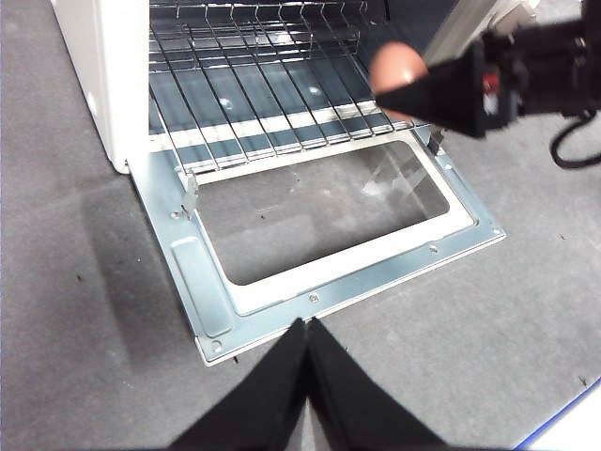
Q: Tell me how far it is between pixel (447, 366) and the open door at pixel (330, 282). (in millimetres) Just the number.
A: 131
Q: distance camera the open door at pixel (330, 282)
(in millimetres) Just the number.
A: 320
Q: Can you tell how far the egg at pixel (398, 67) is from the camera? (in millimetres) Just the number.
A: 322
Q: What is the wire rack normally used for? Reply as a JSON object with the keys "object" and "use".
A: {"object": "wire rack", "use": "holding food or trays inside the oven while they cook, letting hot air move around them"}
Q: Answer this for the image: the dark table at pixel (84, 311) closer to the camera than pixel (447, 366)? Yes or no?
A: Yes
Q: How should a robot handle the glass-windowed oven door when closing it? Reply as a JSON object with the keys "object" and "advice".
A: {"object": "oven door", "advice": "Make sure nothing is in the way, then swing it up gently on its hinges without slamming it or knocking the glass."}
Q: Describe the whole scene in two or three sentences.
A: A small countertop oven with a white casing stands on a dark grey surface with its glass-windowed door folded down. A wire rack is visible at the opening, and a dark gripper reaches in from the right beside a rounded, orange-brown object. Another dark, blurry shape pokes in at the bottom edge of the view.
